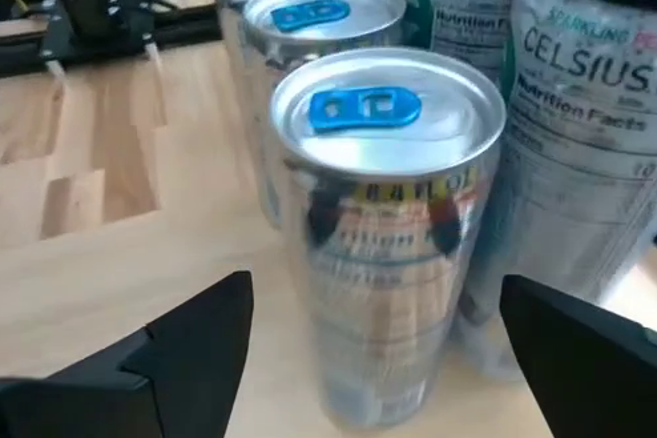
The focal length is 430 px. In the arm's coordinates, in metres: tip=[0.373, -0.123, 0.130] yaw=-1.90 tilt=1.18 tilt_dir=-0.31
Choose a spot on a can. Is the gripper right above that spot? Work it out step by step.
Can: pixel (387, 115)
Where the gripper would land: (388, 288)
Gap right in the image: about 0.000 m
Gap up in the image: about 0.019 m
Image right, in the arm's axes = (cos(yaw), sin(yaw)) = (cos(-1.90), sin(-1.90)) = (-0.323, -0.946)
Image up, in the arm's axes = (-sin(yaw), cos(yaw)) = (0.946, -0.323)
Move = gap right * image right + gap up * image up = 0.000 * (-0.323, -0.946) + 0.019 * (0.946, -0.323) = (0.018, -0.006) m
Target = tip + move = (0.373, -0.123) + (0.018, -0.006) = (0.391, -0.129) m
Length of the move = sqrt(0.018^2 + (-0.006)^2) = 0.019 m
Lined up (within 0.02 m)? 0.019 < 0.02, so yes
